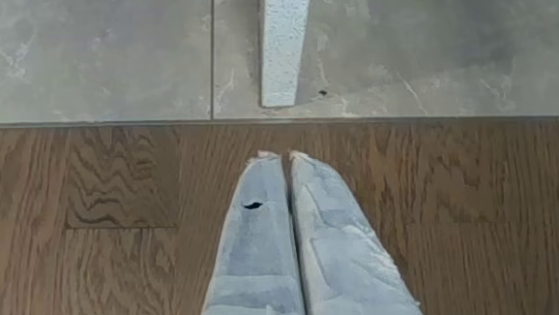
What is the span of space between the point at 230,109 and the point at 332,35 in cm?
16.8

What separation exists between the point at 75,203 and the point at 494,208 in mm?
493

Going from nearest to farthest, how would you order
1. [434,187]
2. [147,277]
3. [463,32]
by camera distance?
1. [147,277]
2. [434,187]
3. [463,32]

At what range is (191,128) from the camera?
0.776 meters

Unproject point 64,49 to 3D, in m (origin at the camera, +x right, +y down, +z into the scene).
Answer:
(-0.282, -0.139, 0.811)

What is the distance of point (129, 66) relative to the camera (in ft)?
2.644

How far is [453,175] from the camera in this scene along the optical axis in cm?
76.7

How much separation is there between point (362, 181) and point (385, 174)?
0.030m

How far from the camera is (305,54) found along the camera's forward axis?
2.704 feet

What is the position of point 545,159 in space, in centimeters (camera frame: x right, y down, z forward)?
(31.7, 0.5, 78.0)

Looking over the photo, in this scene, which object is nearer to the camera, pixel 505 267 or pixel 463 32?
pixel 505 267

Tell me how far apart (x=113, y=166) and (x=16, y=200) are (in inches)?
4.78

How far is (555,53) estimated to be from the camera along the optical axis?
0.839 m

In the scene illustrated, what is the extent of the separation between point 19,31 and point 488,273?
65.9 centimetres

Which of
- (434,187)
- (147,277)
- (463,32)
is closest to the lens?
(147,277)

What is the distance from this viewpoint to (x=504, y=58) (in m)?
0.833

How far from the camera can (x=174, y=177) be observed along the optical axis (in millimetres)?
749

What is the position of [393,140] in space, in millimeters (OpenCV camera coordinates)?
(136, -19, 782)

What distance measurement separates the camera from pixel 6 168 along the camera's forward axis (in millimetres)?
740

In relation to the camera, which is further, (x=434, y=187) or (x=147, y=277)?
(x=434, y=187)

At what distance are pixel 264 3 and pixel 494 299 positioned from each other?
1.344 ft

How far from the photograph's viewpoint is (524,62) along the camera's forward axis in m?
0.832
